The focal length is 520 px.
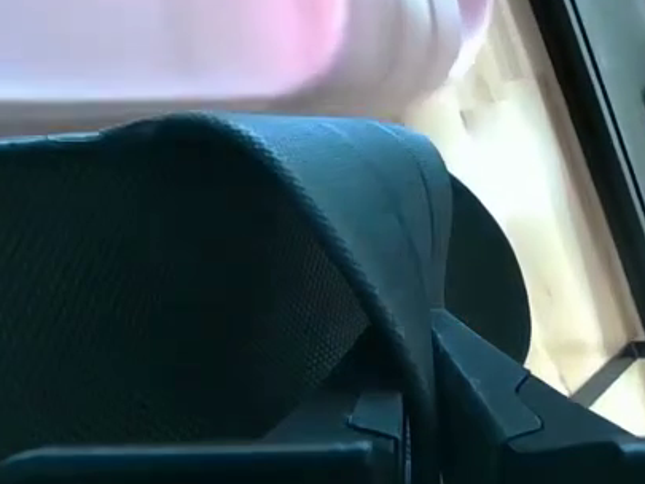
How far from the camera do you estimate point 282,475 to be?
34 millimetres

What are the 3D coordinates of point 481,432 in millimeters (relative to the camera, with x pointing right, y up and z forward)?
(21, -25, 65)

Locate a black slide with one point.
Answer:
[109, 276]

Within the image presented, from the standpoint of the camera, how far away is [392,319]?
0.247 feet

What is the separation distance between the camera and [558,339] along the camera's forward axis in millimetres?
257

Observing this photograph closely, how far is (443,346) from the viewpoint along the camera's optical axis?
84 mm

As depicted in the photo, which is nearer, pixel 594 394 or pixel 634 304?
pixel 594 394

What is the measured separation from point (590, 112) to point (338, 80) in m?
0.197

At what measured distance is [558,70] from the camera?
0.303 metres

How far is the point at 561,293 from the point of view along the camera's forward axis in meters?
0.266

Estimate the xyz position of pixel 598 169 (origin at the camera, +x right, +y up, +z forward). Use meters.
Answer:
(0.169, 0.045, 0.302)

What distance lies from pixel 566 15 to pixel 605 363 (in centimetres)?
21.0

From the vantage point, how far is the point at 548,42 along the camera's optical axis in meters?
0.303

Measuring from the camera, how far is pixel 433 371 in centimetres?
7.8

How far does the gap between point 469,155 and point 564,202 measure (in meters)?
0.078

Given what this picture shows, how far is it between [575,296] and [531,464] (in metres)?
0.249

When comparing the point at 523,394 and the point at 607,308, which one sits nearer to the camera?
the point at 523,394

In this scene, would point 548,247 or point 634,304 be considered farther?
point 634,304
